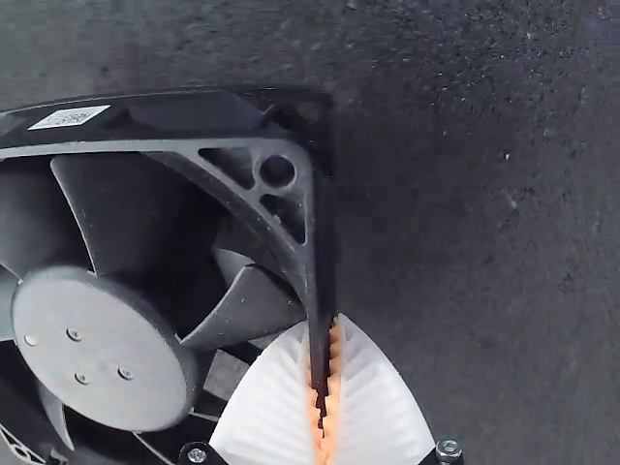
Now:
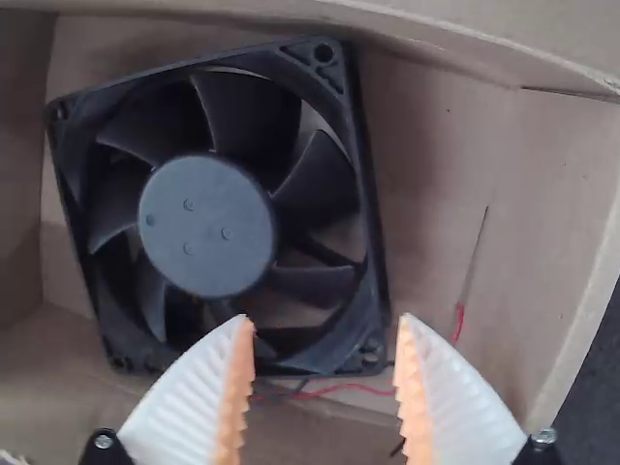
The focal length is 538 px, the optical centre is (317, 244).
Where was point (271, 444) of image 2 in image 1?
out of view
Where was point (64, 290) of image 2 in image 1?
out of view
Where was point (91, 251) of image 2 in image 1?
out of view
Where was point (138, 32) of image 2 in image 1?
out of view
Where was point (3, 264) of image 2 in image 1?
out of view
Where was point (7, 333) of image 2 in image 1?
out of view
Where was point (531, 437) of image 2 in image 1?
on the gripper
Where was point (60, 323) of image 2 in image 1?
out of view
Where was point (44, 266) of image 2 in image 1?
out of view
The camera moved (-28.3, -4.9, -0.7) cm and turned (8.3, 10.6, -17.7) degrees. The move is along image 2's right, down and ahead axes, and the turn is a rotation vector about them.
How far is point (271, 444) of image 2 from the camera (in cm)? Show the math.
Match in image 1: out of view, so can't triangulate
Estimated depth ≈ 15.8 cm
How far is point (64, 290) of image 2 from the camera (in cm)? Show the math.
Match in image 1: out of view, so can't triangulate
Estimated depth ≈ 19.5 cm
